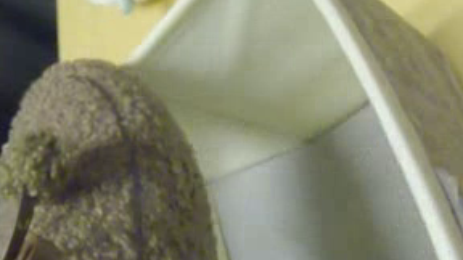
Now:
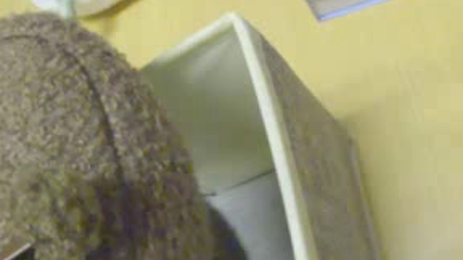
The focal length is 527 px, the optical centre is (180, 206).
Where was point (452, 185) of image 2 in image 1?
out of view
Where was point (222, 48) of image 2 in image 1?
out of view
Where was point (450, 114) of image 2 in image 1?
out of view
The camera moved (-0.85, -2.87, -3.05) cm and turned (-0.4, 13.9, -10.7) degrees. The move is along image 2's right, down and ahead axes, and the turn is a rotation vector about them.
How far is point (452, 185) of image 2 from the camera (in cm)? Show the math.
Match in image 1: out of view, so can't triangulate
Estimated depth ≈ 29.5 cm
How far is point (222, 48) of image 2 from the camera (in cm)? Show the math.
Match in image 1: out of view, so can't triangulate
Estimated depth ≈ 20.9 cm
